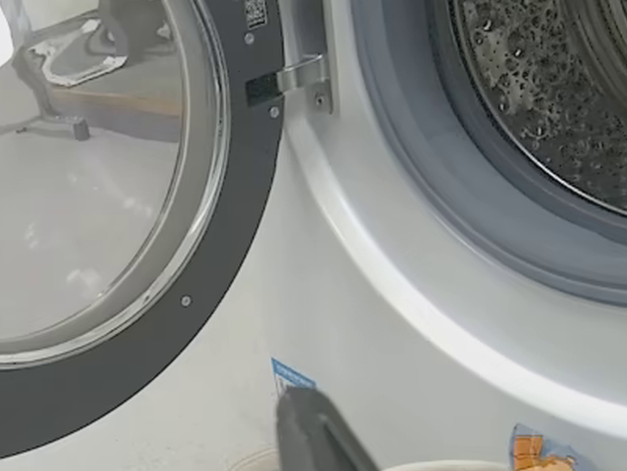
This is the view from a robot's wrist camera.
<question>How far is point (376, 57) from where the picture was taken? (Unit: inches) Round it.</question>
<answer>22 inches</answer>
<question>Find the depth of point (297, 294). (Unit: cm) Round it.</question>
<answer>70 centimeters</answer>
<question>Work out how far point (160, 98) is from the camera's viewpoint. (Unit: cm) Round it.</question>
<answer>51 centimeters</answer>
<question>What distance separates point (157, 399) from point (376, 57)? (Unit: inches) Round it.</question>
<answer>23 inches</answer>
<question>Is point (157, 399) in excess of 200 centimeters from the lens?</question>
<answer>No</answer>
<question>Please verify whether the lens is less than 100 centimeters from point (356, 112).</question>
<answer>Yes</answer>
